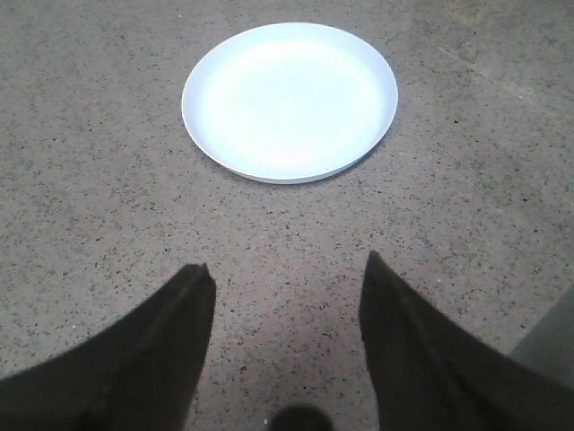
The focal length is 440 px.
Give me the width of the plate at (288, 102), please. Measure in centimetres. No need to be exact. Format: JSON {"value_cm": 18}
